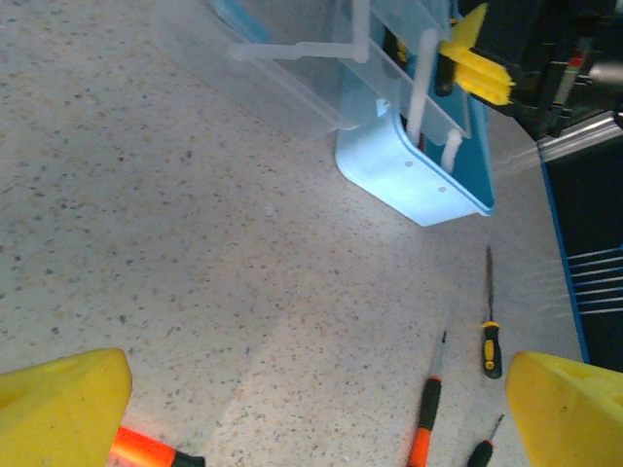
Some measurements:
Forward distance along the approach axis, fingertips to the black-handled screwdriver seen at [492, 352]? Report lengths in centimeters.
23.2 cm
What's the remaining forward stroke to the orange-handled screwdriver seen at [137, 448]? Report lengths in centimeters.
3.4 cm
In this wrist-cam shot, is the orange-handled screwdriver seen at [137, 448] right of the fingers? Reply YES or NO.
NO
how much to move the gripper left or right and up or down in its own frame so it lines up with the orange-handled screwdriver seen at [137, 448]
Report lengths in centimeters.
Left 7.8 cm / down 8.5 cm
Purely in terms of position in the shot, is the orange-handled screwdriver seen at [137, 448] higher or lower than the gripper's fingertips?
Lower
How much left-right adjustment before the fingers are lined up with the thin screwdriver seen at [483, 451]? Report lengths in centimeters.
Right 15.3 cm
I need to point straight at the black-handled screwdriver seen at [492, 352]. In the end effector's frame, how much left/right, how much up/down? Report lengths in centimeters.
Right 18.5 cm / down 22.0 cm
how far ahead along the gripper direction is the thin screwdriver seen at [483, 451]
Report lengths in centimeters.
14.9 cm
